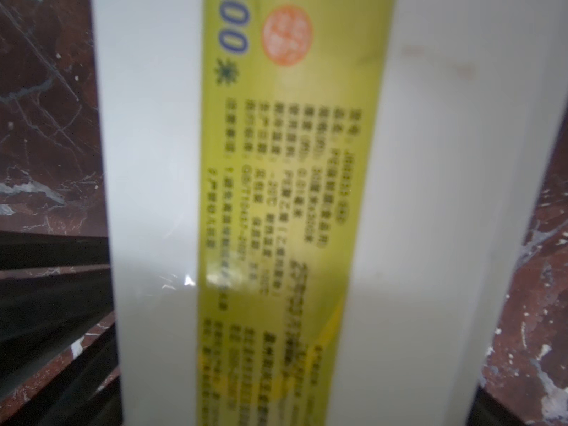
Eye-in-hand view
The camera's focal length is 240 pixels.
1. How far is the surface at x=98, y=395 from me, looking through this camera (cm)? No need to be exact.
6
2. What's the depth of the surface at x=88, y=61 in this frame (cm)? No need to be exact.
15
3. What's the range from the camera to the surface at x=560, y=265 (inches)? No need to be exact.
5
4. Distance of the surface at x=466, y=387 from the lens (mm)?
52
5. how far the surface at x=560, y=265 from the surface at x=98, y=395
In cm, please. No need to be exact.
21
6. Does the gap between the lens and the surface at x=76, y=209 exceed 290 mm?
no
